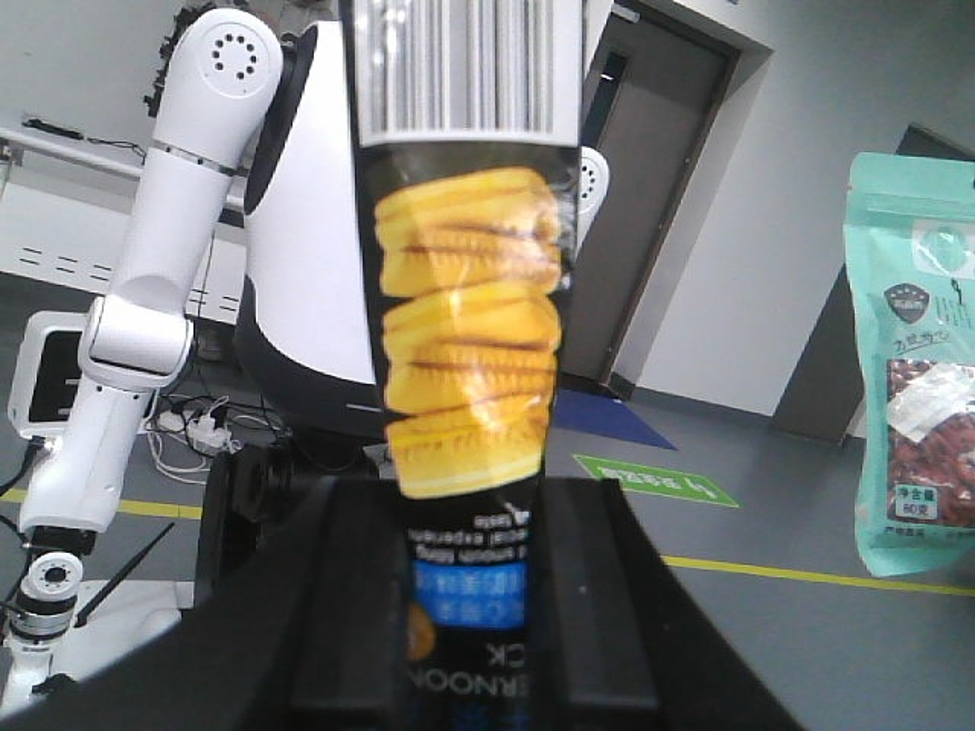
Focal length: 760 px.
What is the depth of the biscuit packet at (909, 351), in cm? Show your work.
Actual span ≈ 17.2 cm
Edges: (909, 157), (909, 571)
Span in pixels = 571 − 157 = 414 px
Depth = focal length × actual span ÷ span in pixels = 760 × 17.2 ÷ 414 = 31.6 cm
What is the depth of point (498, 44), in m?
0.086
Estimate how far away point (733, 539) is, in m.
2.953
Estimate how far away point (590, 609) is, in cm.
8.2
